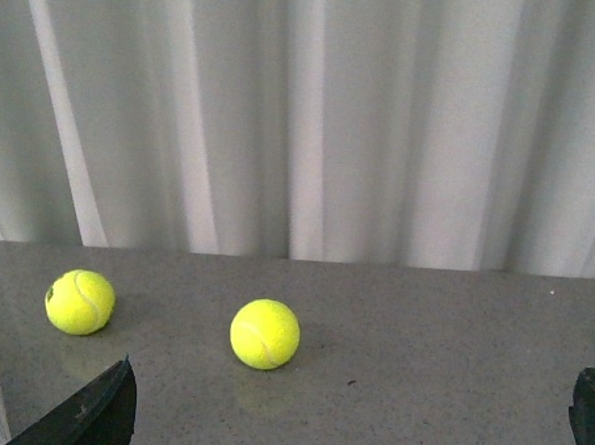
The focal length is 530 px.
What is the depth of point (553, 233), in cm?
67.3
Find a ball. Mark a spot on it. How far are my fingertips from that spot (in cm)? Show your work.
Where the fingertips would meet: pixel (343, 379), depth ≈ 10.0 cm
Ball: pixel (82, 296), depth ≈ 53.7 cm
Forward = object depth - fingertip depth = 53.7 - 10.0 = 43.7 cm
Right of the fingertips ≈ -23.5 cm
Down from the fingertips ≈ 1.2 cm
Distance = √(forward² + right² + down²) = √(43.7² + (-23.5)² + 1.2²) = 49.6 cm
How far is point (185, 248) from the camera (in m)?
0.753
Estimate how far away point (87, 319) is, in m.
0.541
